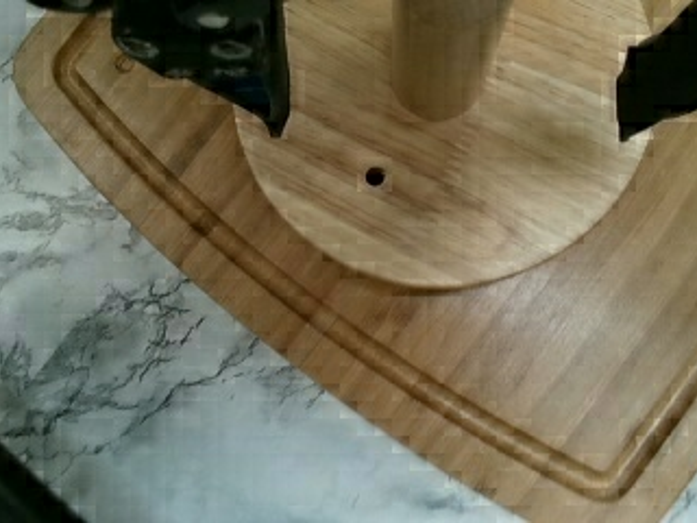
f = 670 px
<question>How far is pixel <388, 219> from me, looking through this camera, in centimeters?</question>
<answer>22.3 cm.</answer>
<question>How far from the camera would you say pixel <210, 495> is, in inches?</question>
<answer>10.2 in.</answer>
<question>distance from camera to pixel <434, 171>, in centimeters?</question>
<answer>22.4 cm.</answer>
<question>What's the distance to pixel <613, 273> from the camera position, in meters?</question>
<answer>0.242 m.</answer>
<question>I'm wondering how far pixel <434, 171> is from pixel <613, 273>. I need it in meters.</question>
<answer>0.076 m.</answer>
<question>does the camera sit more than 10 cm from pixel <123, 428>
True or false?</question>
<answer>True.</answer>
